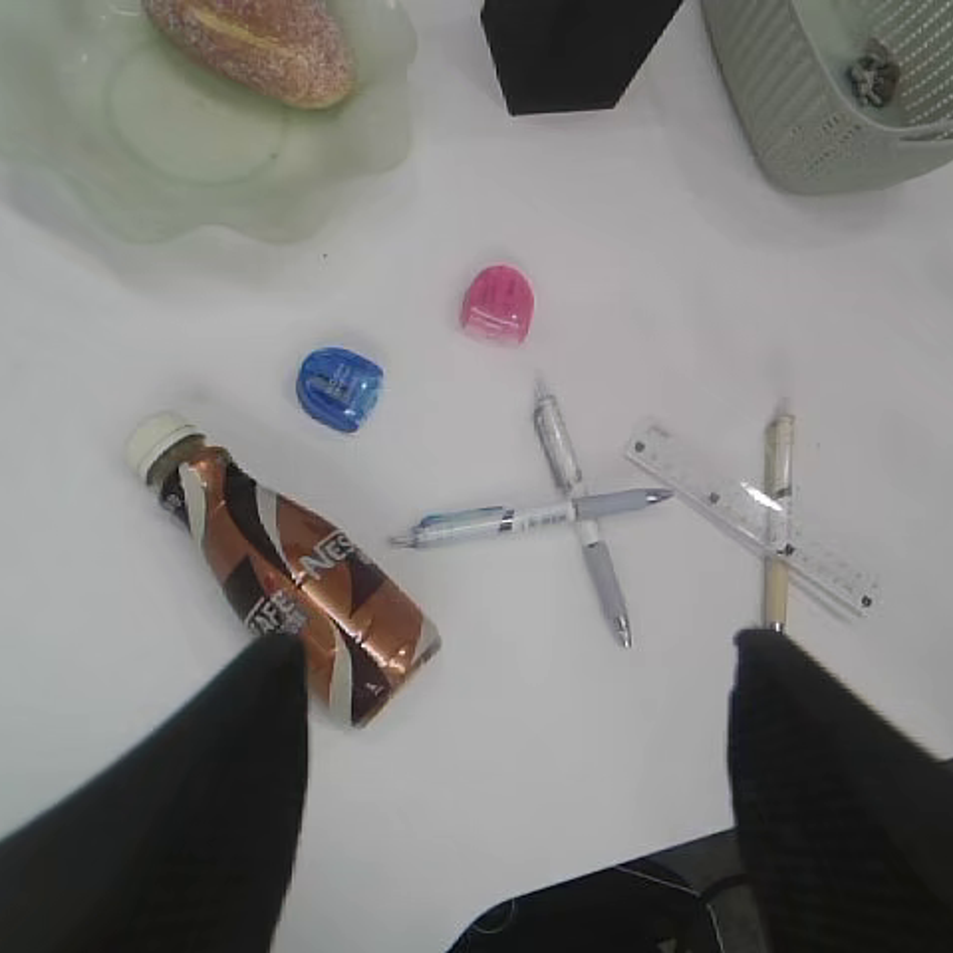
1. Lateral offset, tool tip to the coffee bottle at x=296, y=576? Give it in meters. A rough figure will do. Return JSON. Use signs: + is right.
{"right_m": -0.09}
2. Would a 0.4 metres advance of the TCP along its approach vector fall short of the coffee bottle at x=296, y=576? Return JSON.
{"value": false}
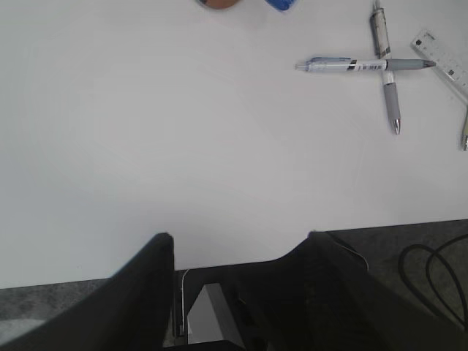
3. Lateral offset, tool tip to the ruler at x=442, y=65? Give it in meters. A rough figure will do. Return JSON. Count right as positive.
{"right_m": 0.23}
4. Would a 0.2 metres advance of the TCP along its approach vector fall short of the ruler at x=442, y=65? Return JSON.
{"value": true}
